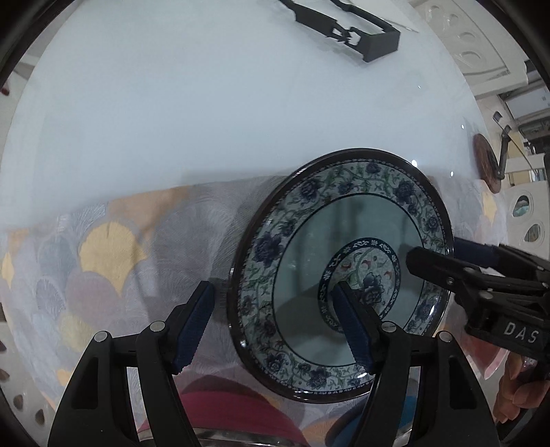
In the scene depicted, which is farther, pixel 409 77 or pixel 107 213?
pixel 409 77

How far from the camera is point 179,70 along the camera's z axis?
0.107 m

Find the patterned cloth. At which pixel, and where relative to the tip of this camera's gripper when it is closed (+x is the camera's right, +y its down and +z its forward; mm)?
[103, 248], offset (-102, -24, -33)

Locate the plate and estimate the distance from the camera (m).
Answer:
(340,275), 0.115 m

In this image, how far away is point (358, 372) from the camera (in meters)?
0.108

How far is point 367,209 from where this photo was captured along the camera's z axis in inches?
4.55

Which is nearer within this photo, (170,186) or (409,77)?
(170,186)

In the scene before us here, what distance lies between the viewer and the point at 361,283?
11.7 cm

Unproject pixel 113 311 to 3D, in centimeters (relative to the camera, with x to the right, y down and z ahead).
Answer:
(-9.4, 4.8, 9.2)

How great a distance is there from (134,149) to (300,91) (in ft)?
0.377

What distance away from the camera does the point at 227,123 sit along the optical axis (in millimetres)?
114

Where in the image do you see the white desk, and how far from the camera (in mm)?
(206, 103), 111 mm

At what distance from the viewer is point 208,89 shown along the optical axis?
0.365 feet

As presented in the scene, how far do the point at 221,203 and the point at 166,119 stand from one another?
0.068 m

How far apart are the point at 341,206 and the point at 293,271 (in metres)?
0.044

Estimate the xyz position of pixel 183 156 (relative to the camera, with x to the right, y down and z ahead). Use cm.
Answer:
(-5.2, -4.3, 11.0)

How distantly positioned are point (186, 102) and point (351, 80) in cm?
12.5

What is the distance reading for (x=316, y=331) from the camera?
0.364ft

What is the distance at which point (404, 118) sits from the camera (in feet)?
0.439

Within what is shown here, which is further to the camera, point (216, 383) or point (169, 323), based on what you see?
point (216, 383)
